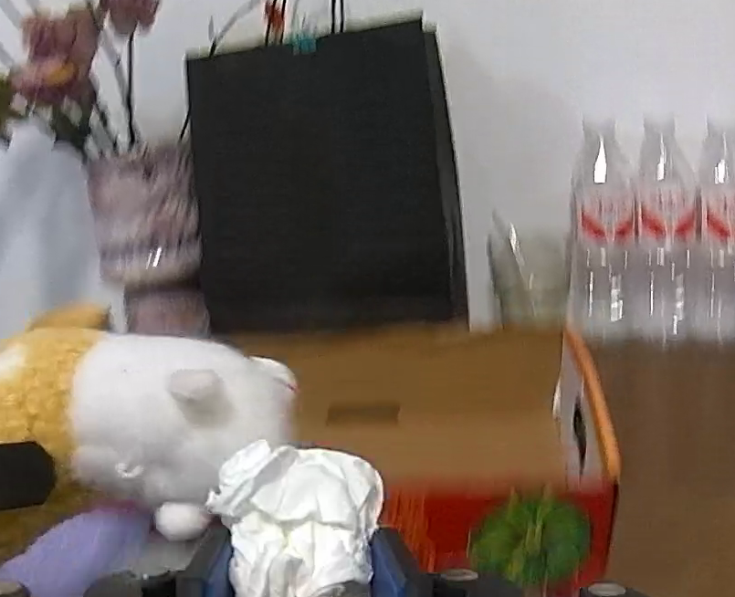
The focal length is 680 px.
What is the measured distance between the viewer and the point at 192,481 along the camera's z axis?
174mm

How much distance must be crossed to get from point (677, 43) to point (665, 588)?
53.3cm

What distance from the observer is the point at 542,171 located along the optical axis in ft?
2.25

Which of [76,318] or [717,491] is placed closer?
[717,491]

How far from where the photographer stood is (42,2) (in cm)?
78.3

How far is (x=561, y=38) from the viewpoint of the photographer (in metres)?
0.64

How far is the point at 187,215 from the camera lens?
2.348 ft

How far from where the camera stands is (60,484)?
0.579ft

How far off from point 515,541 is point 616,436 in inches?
8.18

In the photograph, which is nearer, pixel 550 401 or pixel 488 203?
pixel 550 401

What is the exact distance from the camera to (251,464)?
5.17 inches

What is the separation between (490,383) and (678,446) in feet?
0.50

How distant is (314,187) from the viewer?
63.7 centimetres

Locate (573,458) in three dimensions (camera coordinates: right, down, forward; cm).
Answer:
(13.2, 9.8, 40.9)

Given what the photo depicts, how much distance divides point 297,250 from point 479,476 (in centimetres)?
30.9

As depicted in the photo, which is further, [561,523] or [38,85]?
[38,85]

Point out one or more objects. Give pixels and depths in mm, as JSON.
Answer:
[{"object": "plush toy", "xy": [120, 420], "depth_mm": 177}, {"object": "purple knit pouch", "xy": [66, 548], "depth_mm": 300}, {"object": "box", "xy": [486, 420], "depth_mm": 513}, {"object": "crumpled white tissue", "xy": [303, 548], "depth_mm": 119}]

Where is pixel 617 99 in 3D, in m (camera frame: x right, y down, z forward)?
(0.255, -0.206, 0.641)
